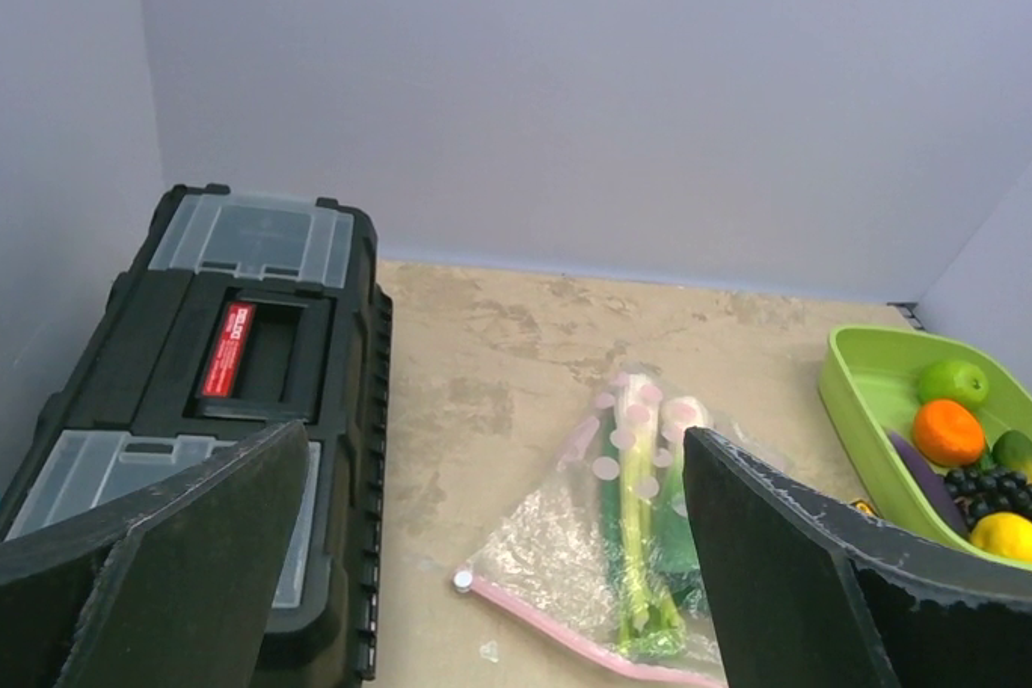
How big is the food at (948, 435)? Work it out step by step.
Physical size ≈ 8.2 cm
Edge pixels: (948, 400), (948, 465)
Size in the image = 465 - 400 = 65 px
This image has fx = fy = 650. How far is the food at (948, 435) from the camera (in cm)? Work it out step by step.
Depth = focal length · physical size / size in the image = 650 · 8.2 / 65 = 82.0 cm
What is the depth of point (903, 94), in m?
0.858
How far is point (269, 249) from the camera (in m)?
0.519
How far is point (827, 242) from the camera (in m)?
1.011
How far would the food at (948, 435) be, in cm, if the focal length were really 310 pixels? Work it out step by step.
Depth = focal length · physical size / size in the image = 310 · 8.2 / 65 = 39.1 cm
